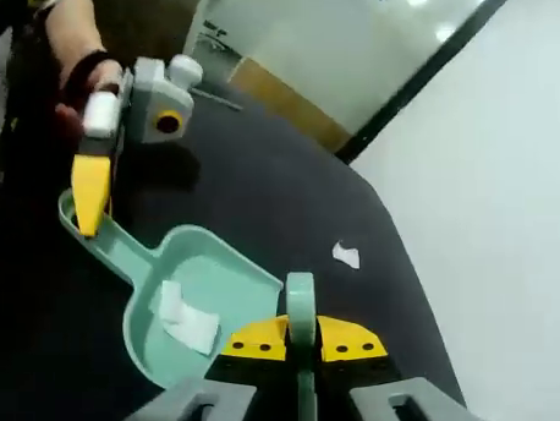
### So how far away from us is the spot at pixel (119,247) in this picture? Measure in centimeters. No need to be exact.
Roughly 16cm.

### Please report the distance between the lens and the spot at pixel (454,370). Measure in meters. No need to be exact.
Roughly 0.35m.

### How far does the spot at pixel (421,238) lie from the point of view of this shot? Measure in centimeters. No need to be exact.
Roughly 59cm.

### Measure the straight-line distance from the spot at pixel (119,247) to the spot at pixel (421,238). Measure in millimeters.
Roughly 642mm.

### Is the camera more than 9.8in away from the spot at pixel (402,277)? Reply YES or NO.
YES.

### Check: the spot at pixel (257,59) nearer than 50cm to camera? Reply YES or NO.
NO.

